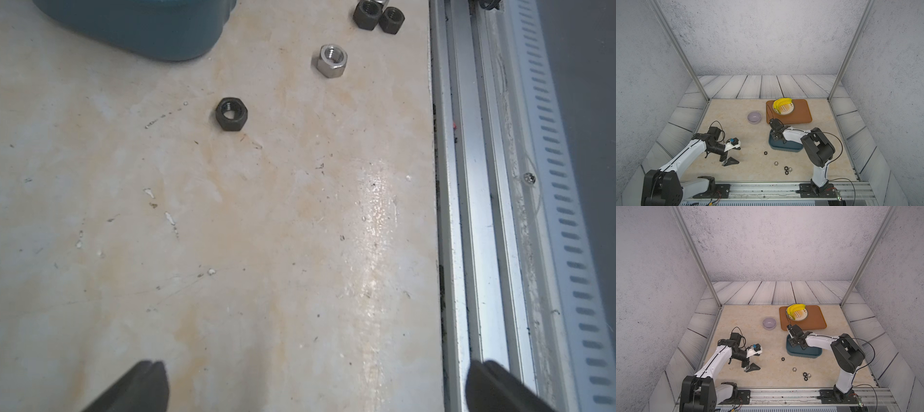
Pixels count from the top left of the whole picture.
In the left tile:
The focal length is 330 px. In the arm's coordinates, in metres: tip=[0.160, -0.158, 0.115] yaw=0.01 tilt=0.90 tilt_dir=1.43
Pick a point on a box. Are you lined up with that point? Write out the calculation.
Box: pixel (154, 10)
Spot straight below the gripper: (273, 354)
Gap right in the image: about -0.087 m
Gap up in the image: about 0.187 m
Image right, in the arm's axes = (cos(yaw), sin(yaw)) = (cos(0.01), sin(0.01)) = (1.000, 0.010)
Image up, in the arm's axes = (-sin(yaw), cos(yaw)) = (-0.010, 1.000)
Move = gap right * image right + gap up * image up = -0.087 * (1.000, 0.010) + 0.187 * (-0.010, 1.000) = (-0.089, 0.186) m
Target = tip + move = (0.160, -0.158) + (-0.089, 0.186) = (0.071, 0.028) m
Distance to move = sqrt((-0.089)^2 + 0.186^2) = 0.206 m
Lined up (within 0.02 m)? 0.206 >= 0.02, so no
